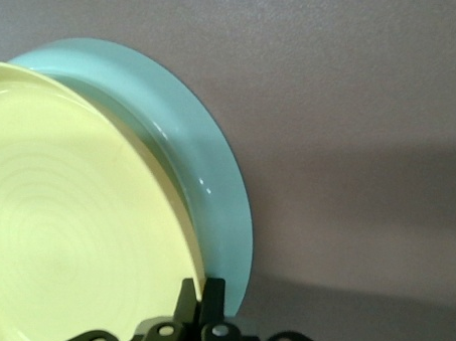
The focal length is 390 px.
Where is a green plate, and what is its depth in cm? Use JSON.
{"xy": [209, 170], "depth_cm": 16.8}
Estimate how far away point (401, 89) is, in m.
0.141
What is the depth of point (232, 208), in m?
0.168
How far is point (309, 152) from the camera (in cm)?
15.8
